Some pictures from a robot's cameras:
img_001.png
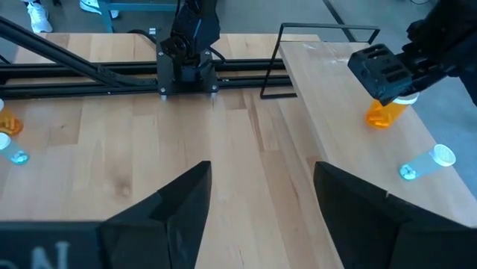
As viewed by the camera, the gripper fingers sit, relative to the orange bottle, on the left.
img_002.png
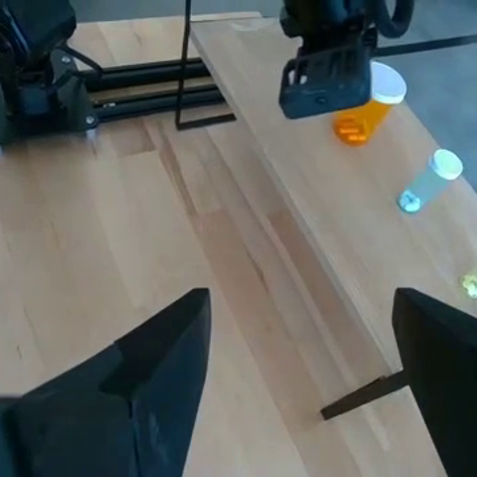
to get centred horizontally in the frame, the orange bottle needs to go left.
